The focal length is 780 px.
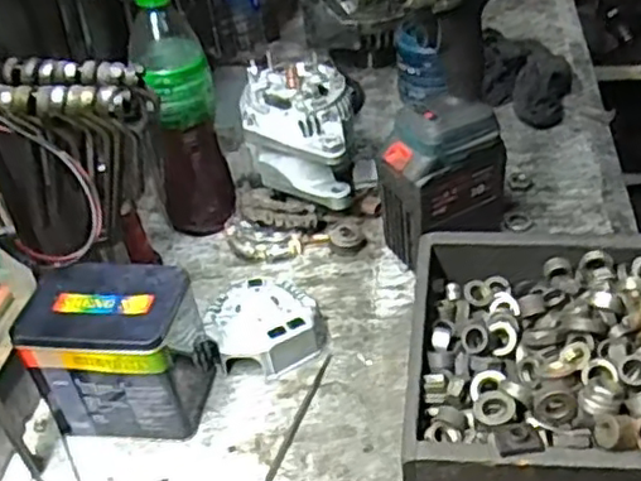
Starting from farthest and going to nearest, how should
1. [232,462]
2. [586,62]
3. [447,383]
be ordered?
[586,62] → [232,462] → [447,383]

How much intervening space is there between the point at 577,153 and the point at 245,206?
42.0 centimetres

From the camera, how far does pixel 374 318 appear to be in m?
0.78

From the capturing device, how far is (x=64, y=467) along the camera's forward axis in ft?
2.20

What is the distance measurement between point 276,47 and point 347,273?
596mm

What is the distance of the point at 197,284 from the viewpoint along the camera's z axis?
2.780 feet

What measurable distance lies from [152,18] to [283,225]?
242mm

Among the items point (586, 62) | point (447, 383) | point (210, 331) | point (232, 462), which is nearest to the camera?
point (447, 383)

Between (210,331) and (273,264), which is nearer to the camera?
(210,331)

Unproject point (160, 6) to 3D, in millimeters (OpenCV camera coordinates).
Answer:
(-151, -221, 769)

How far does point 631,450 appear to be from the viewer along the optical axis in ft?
1.68

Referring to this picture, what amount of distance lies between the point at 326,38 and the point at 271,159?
0.32 meters

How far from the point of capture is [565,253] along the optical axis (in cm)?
70.0

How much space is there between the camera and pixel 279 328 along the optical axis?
73.3 cm

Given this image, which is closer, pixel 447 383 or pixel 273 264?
pixel 447 383

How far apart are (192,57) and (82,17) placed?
0.11 m

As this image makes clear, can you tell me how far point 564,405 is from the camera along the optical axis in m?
0.55

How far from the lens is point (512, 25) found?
1262 millimetres

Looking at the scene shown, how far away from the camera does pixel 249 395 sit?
2.343 feet

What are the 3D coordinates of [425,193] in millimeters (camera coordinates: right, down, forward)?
(100, -44, 742)

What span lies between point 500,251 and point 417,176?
10.5 centimetres

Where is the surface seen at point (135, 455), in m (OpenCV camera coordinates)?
(-0.159, 0.185, 0.678)
